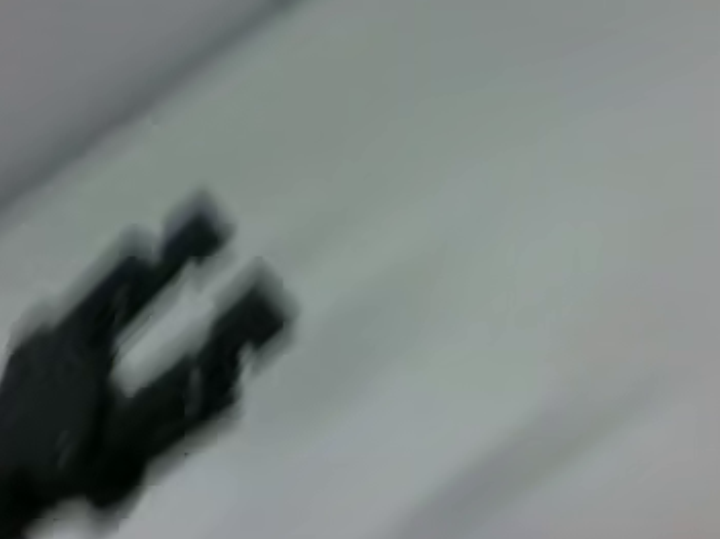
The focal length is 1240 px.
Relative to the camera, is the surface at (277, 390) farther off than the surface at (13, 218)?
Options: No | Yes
No
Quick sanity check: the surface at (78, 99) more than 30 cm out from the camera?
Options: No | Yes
Yes
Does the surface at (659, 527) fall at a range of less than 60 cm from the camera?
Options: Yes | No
Yes
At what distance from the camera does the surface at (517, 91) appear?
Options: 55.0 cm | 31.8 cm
55.0 cm
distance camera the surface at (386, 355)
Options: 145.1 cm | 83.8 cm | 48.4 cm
48.4 cm
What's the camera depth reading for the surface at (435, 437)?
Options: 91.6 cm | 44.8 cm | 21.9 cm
44.8 cm
